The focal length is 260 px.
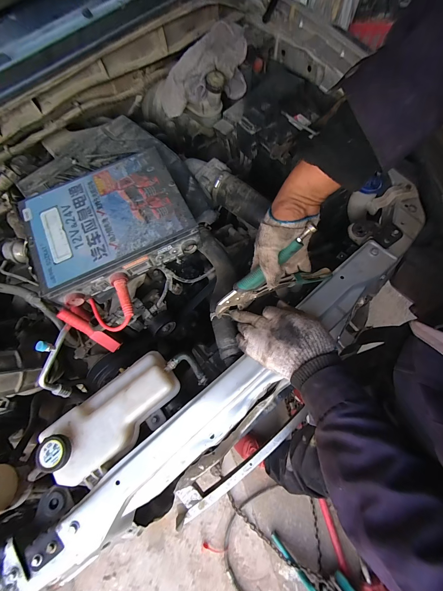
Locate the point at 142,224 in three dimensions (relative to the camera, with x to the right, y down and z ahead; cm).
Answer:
(-14.3, -12.7, 46.4)

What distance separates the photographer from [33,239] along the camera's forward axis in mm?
471

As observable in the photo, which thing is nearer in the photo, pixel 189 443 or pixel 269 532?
pixel 189 443

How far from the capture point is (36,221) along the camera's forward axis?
483mm

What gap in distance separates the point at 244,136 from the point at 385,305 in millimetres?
1214

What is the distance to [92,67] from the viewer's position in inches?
23.91

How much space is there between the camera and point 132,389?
43.5 cm

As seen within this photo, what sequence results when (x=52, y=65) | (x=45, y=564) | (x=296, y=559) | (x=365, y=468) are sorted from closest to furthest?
(x=365, y=468) → (x=45, y=564) → (x=52, y=65) → (x=296, y=559)

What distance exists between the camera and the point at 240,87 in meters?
0.71

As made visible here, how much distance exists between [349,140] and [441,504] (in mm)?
371

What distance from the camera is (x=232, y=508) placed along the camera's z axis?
3.547 ft

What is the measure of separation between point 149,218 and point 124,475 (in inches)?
16.45

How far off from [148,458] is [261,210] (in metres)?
0.52

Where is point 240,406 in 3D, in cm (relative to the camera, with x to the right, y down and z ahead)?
(3.1, 18.1, 42.3)

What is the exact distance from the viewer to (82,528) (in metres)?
0.37

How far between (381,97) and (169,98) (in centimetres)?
61.9

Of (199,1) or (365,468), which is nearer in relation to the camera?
(365,468)

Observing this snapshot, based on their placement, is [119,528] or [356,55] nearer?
[119,528]

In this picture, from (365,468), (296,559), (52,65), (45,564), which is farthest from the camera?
(296,559)

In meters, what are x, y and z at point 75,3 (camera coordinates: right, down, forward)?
(-0.349, -0.698, 0.616)

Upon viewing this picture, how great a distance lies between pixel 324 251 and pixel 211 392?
38.4 cm

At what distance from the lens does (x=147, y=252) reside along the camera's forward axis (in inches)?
17.90

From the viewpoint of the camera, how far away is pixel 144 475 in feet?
1.27
